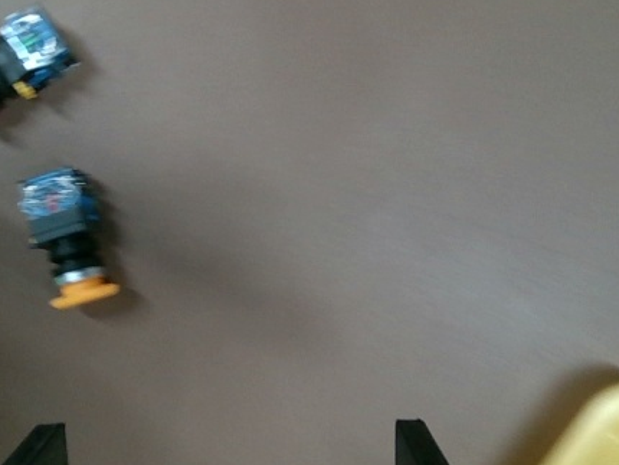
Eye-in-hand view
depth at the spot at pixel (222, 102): 0.342 m
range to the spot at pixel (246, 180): 0.343 m
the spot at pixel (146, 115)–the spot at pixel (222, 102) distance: 0.049 m
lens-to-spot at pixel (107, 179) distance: 0.341 m
